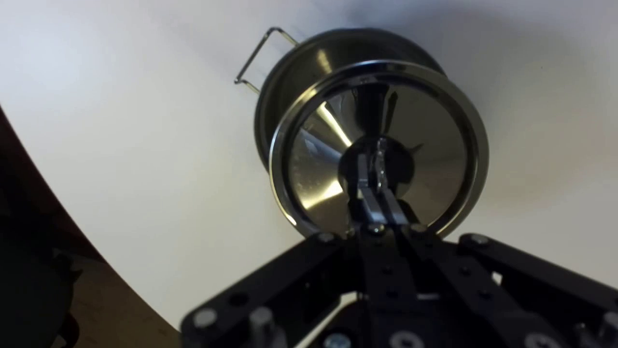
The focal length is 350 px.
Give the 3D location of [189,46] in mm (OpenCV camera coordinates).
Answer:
(-70, -75, 206)

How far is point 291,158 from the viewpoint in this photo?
0.584ft

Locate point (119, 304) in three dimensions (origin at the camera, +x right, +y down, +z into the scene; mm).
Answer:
(-714, 486, 1333)

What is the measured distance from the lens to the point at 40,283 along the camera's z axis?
763 mm

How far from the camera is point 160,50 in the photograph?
0.208 meters

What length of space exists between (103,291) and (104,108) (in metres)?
1.334

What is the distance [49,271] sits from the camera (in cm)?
78.8

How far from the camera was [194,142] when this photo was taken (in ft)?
0.771

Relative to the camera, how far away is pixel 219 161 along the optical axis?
0.240 metres

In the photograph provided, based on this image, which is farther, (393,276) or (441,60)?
(441,60)

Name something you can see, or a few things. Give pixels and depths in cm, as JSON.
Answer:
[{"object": "silver lid", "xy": [415, 135], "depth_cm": 17.2}]

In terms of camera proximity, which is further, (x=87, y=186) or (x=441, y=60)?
(x=87, y=186)

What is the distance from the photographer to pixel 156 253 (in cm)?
28.7

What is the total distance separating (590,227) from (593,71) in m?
0.109

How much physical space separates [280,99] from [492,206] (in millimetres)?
160

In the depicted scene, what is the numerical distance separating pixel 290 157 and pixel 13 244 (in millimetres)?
874

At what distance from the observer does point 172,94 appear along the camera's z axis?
8.68 inches

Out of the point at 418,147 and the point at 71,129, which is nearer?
the point at 418,147
